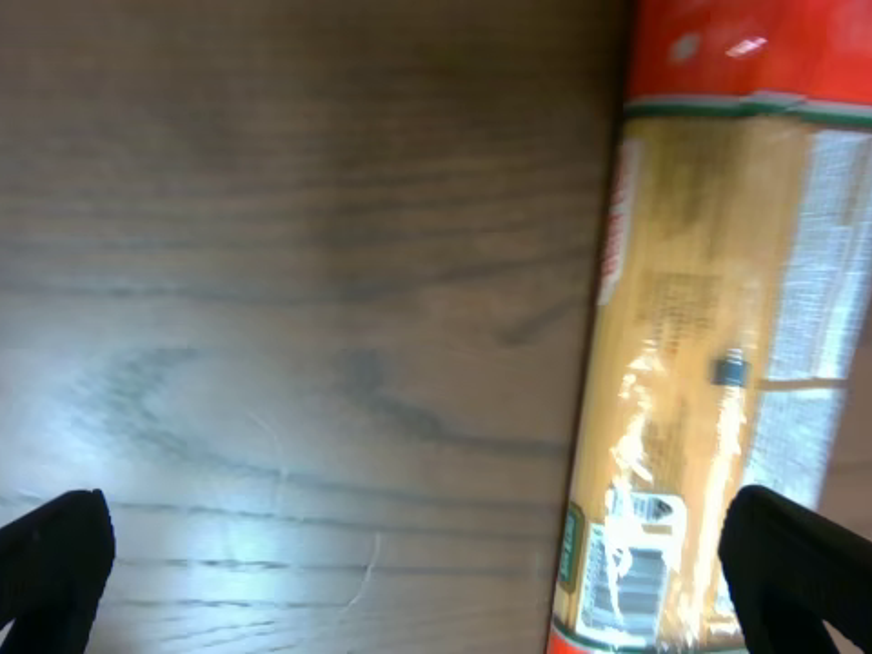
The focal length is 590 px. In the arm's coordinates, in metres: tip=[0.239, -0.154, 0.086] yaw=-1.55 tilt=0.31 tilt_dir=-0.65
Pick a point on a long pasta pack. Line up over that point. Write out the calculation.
Long pasta pack: pixel (772, 82)
Spot straight below the gripper: (355, 372)
Offset right in the image ≈ 0.112 m
Offset up in the image ≈ 0.088 m
Image right, in the arm's axes = (cos(yaw), sin(yaw)) = (cos(-1.55), sin(-1.55)) = (0.021, -1.000)
Image up, in the arm's axes = (-sin(yaw), cos(yaw)) = (1.000, 0.021)
Move = offset right × image right + offset up × image up = 0.112 × (0.021, -1.000) + 0.088 × (1.000, 0.021) = (0.090, -0.110) m
Target = tip + move = (0.239, -0.154) + (0.090, -0.110) = (0.329, -0.264) m
Distance to move = √(0.090² + (-0.110)²) = 0.142 m
Lined up already (within 0.02 m)? 0.142 ≥ 0.02, so no
